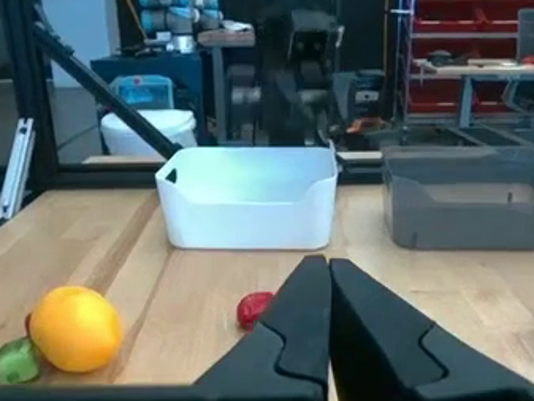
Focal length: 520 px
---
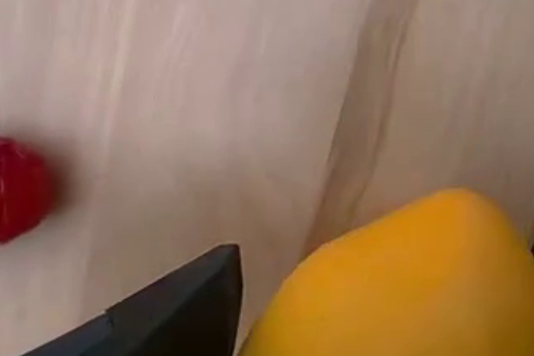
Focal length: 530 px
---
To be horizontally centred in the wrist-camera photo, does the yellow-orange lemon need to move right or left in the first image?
right
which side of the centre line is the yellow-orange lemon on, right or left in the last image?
right
